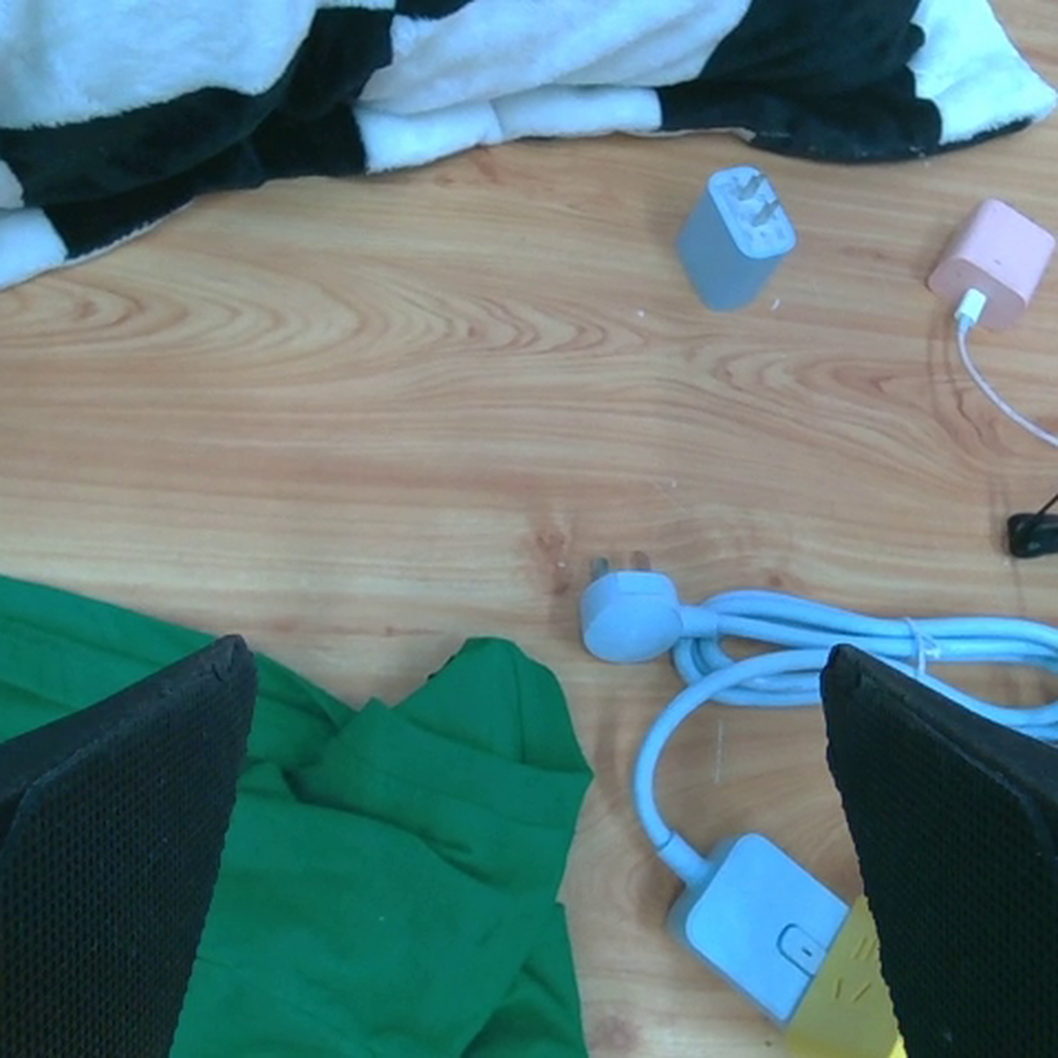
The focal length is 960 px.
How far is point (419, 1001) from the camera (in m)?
0.273
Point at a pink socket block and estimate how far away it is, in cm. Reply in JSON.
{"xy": [997, 258], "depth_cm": 42.1}
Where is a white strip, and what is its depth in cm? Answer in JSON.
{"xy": [3, 247], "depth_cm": 34.6}
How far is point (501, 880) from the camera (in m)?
0.293
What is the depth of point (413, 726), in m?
0.304
